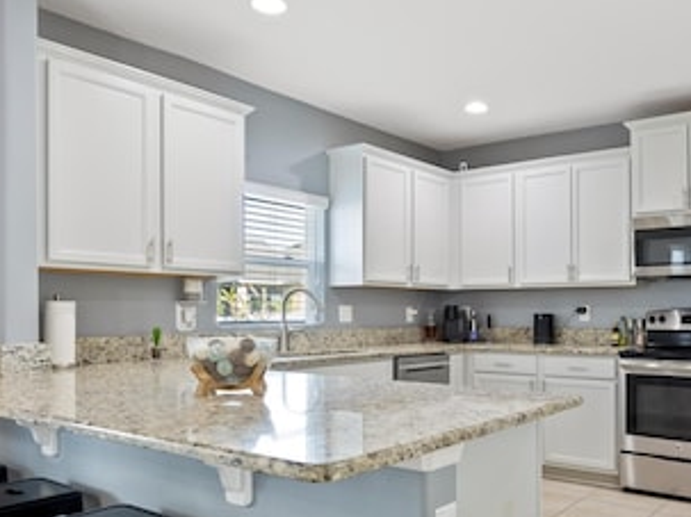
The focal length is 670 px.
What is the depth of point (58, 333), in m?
3.033
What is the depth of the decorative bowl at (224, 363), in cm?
208.0
